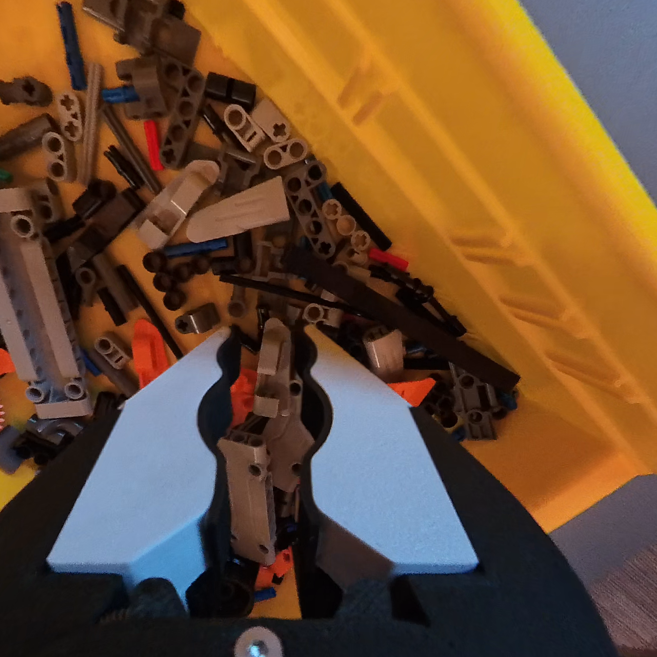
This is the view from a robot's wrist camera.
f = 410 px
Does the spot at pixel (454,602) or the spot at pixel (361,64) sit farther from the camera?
spot at pixel (361,64)

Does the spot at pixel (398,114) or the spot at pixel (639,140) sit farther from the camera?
spot at pixel (639,140)

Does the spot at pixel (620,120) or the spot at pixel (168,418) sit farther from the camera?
spot at pixel (620,120)

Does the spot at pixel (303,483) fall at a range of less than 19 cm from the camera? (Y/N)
Y

